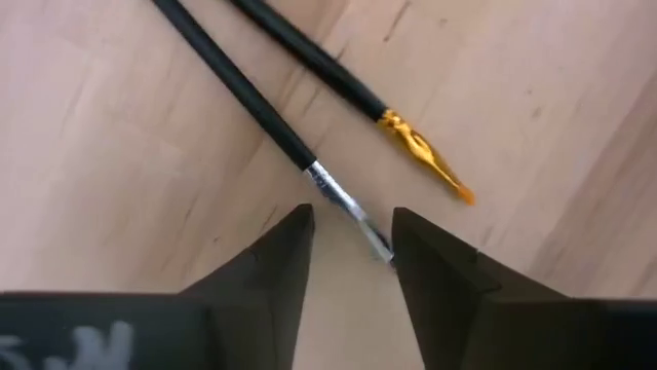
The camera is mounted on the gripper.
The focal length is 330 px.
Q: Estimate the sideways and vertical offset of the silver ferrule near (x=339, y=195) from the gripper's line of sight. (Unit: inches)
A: 0.2 in left, then 0.6 in up
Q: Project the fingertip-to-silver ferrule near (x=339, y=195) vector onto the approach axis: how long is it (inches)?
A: 0.2 in
